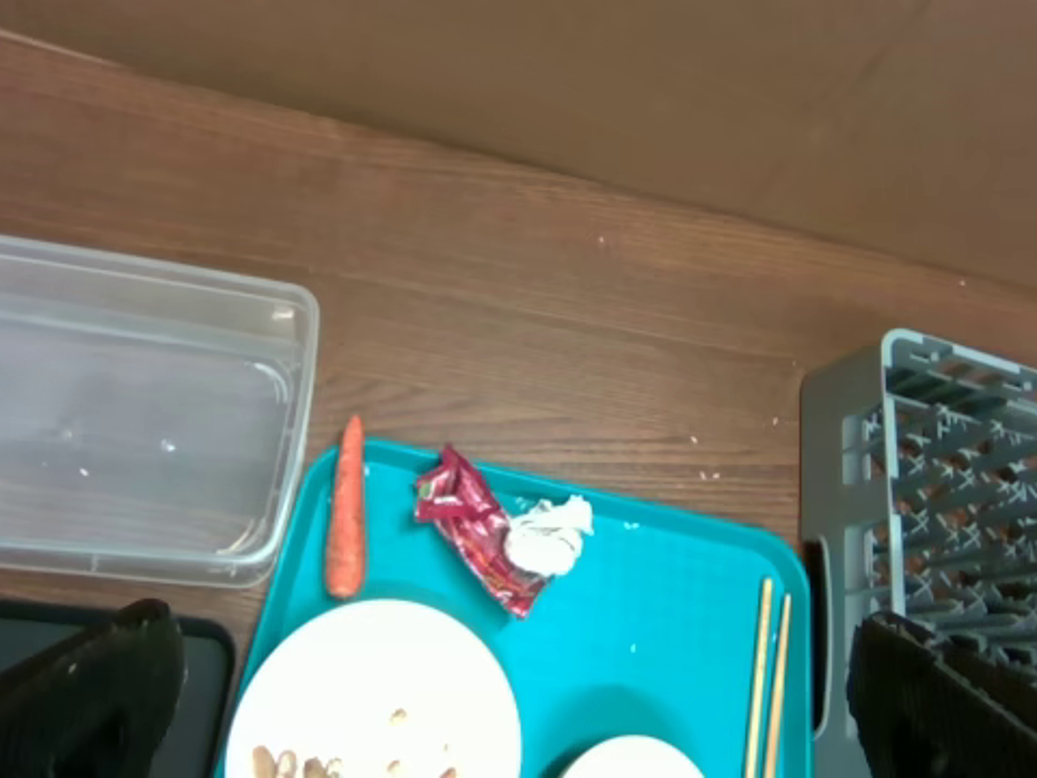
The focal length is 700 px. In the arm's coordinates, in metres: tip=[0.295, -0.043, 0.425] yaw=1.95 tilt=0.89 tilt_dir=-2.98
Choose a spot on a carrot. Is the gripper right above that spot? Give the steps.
Carrot: pixel (346, 547)
Spot straight below the gripper: (349, 680)
Gap right in the image: about -0.010 m
Gap up in the image: about 0.085 m
Image right, in the arm's axes = (cos(yaw), sin(yaw)) = (cos(1.95), sin(1.95)) = (-0.370, 0.929)
Image up, in the arm's axes = (-sin(yaw), cos(yaw)) = (-0.929, -0.370)
Move = gap right * image right + gap up * image up = -0.010 * (-0.370, 0.929) + 0.085 * (-0.929, -0.370) = (-0.075, -0.041) m
Goal = tip + move = (0.295, -0.043) + (-0.075, -0.041) = (0.220, -0.084) m
Length of the move = sqrt((-0.075)^2 + (-0.041)^2) = 0.085 m
Lined up (within 0.02 m)? 0.085 >= 0.02, so no
